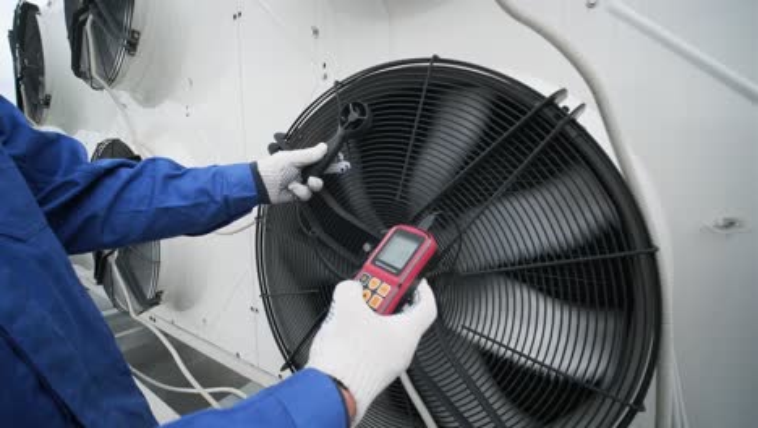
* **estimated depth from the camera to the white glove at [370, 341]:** 577 millimetres
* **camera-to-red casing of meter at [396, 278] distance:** 595 millimetres
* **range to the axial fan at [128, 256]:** 1596 millimetres
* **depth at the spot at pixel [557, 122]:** 556 millimetres
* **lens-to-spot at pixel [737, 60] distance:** 592 millimetres
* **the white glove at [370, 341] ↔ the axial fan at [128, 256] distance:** 1386 millimetres
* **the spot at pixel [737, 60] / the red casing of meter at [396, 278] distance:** 572 millimetres
